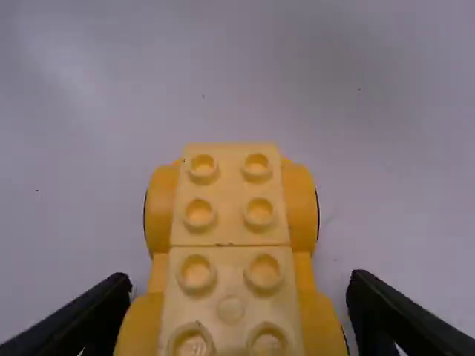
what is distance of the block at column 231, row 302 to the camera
2.6 inches
